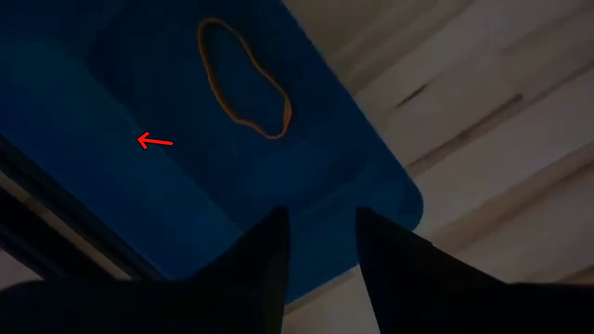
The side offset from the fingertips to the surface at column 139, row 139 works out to eleven centimetres left.
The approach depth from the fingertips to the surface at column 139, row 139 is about nine centimetres.
